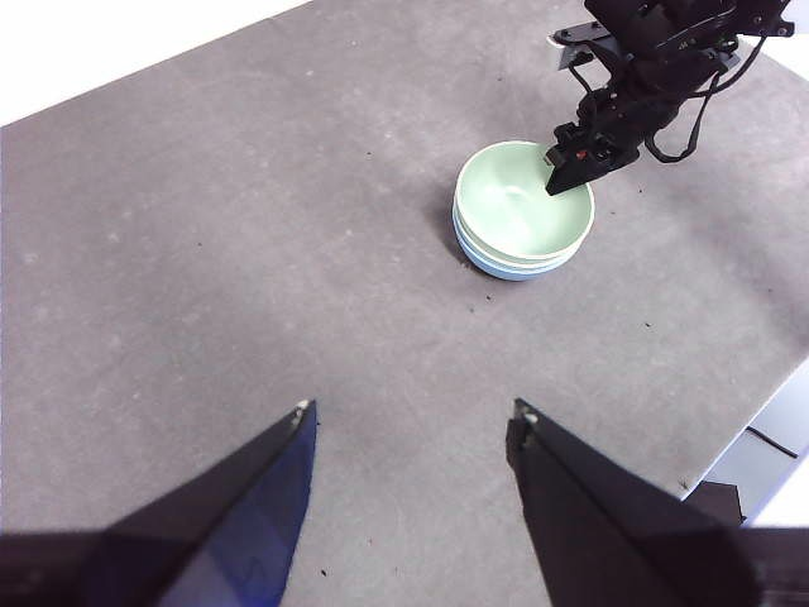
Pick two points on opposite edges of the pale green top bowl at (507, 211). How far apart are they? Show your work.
Actual size ≈ 13.8 cm
Edges: (469, 161), (572, 247)
Apparent size = √((572 - 469)² + (247 - 161)²) = 134 px
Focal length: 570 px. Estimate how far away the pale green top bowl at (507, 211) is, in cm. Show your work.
Depth = focal length × actual size / apparent size = 570 × 13.8 / 134 = 58.7 cm
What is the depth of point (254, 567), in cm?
9.6
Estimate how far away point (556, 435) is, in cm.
11.0
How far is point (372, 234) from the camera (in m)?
0.634
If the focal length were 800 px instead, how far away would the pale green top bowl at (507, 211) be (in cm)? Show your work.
Depth = focal length × actual size / apparent size = 800 × 13.8 / 134 = 82.4 cm
